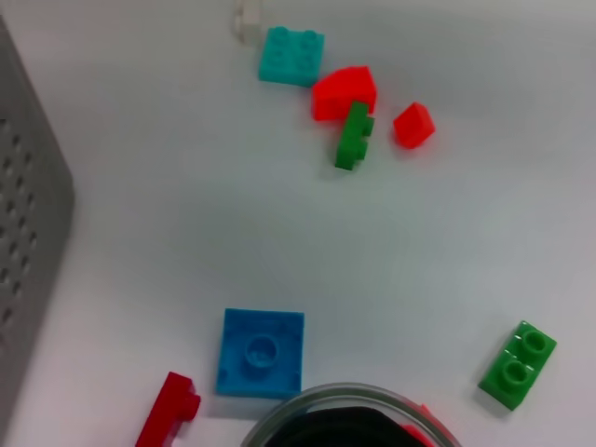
<question>Find the true width of the blue block at pixel (262, 342). I need it in cm. Tell me briefly.</question>
<answer>3.1 centimetres wide.</answer>
<question>How long is the green block at pixel (518, 365) in reality (cm)? Tell me briefly.</question>
<answer>I make the green block at pixel (518, 365) about 3.1 centimetres.</answer>
<question>I'm wondering how far the green block at pixel (518, 365) is from the blue block at pixel (262, 342). I need it in cm. Tell me briefly.</question>
<answer>Around 9.8 centimetres, point to point.</answer>
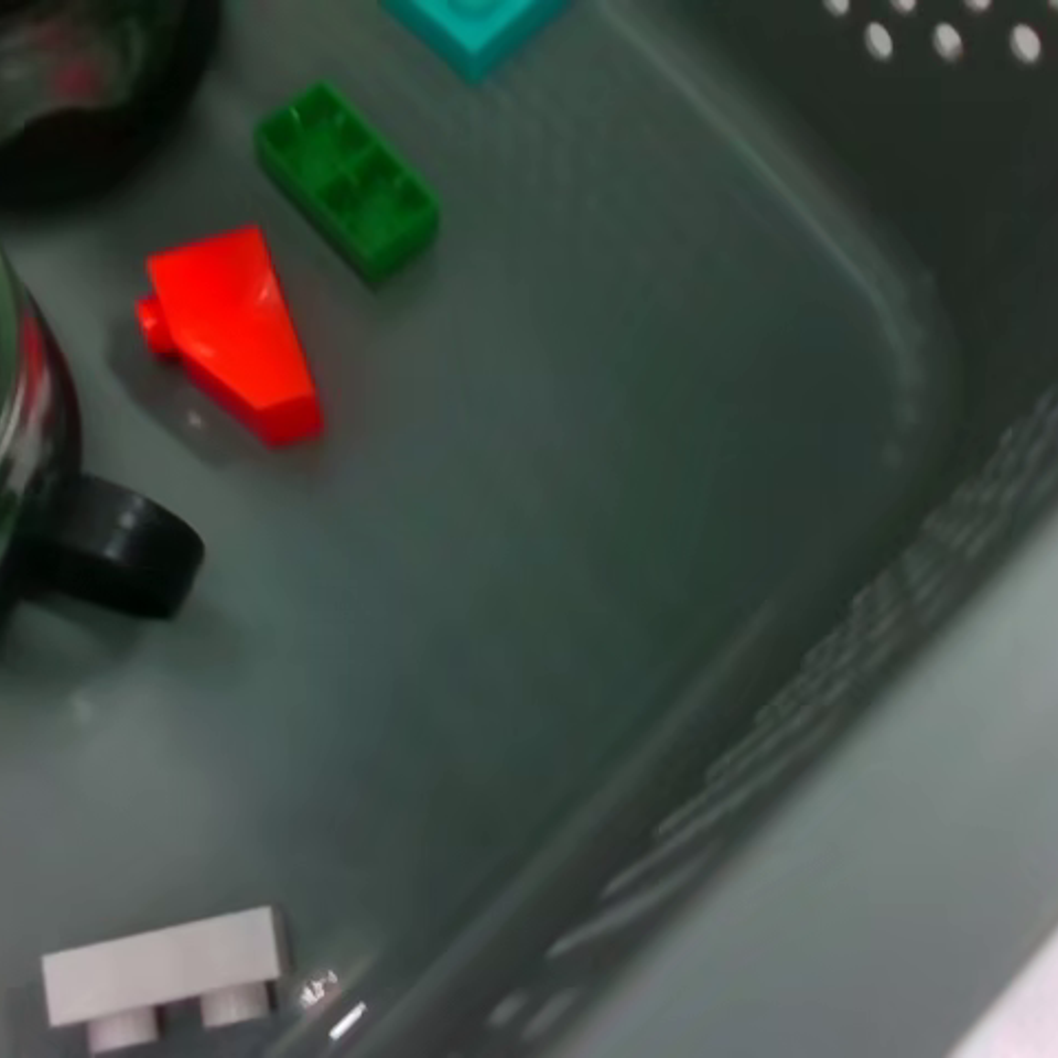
<question>Find the true width of the red block at pixel (214, 314). I need it in cm. Tell me briefly.</question>
<answer>1.8 centimetres wide.</answer>
<question>How long is the red block at pixel (214, 314) in reality (cm)? Tell me briefly.</question>
<answer>I make the red block at pixel (214, 314) about 3.2 centimetres.</answer>
